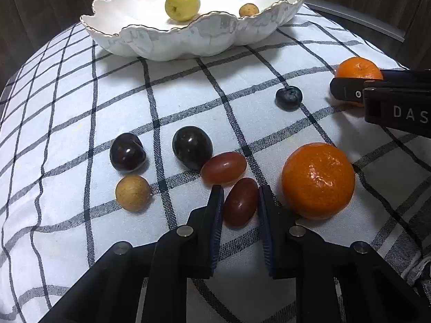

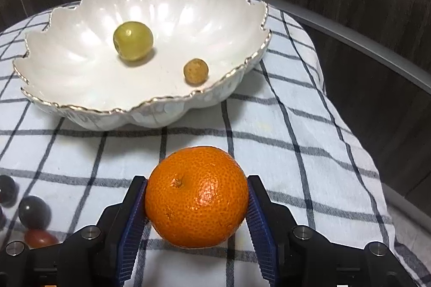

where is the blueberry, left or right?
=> left
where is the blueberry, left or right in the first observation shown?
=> right
